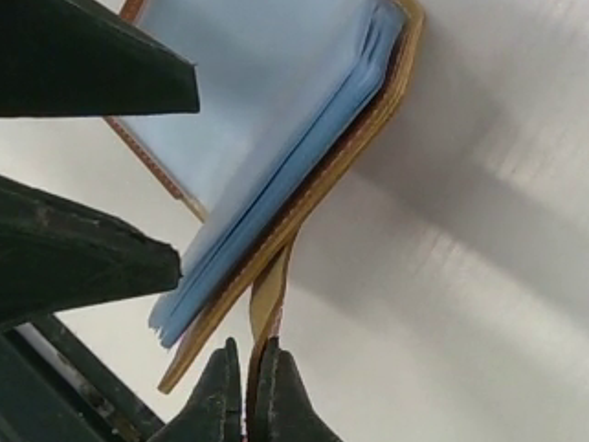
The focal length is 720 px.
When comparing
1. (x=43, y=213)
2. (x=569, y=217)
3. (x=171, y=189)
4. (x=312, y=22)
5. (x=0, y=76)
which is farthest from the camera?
(x=171, y=189)

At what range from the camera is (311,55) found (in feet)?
0.70

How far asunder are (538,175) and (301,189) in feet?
0.24

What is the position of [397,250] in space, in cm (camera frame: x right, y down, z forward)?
(3.1, 0.9, 22.0)

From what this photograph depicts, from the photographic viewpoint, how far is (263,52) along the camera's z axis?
22.3 cm

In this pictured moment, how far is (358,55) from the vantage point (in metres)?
0.15

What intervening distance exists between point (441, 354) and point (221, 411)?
0.418 feet

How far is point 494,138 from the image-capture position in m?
0.20

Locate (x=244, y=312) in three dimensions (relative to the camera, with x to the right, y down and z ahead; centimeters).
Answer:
(-1.8, 3.3, 25.6)

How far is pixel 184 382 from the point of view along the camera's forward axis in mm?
278

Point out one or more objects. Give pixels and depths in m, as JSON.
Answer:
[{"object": "card holder", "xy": [266, 48], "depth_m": 0.222}]

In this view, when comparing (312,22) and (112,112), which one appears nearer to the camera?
(112,112)

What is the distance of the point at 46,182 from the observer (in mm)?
299

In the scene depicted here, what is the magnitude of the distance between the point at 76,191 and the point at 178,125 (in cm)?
7.3

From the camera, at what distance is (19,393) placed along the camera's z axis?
33.9 cm

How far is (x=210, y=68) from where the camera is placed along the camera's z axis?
0.763 feet

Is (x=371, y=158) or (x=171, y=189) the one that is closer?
(x=371, y=158)

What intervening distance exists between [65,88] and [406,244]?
0.349 feet
